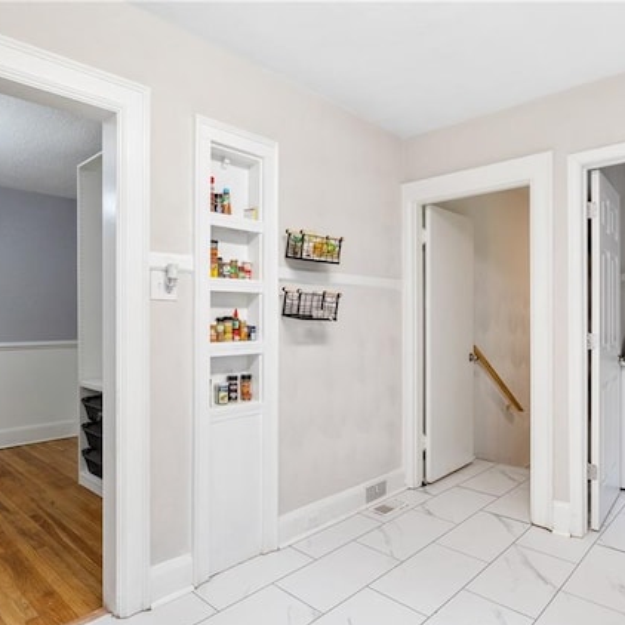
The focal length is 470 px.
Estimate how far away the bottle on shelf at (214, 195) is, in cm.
231.8
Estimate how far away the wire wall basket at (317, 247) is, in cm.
260.5
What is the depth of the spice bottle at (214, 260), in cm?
231.1
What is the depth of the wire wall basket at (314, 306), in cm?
260.4
